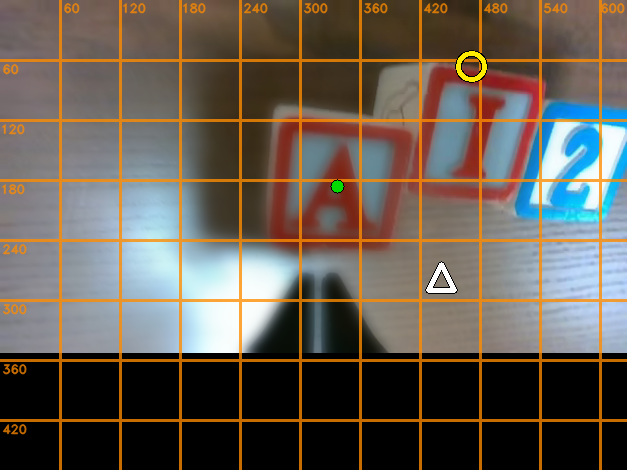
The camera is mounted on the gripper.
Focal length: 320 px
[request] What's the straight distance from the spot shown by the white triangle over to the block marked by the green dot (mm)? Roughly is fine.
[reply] 74 mm
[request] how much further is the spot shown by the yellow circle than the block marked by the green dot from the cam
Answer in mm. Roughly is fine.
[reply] 29 mm
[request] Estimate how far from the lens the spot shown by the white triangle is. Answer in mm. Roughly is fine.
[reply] 119 mm
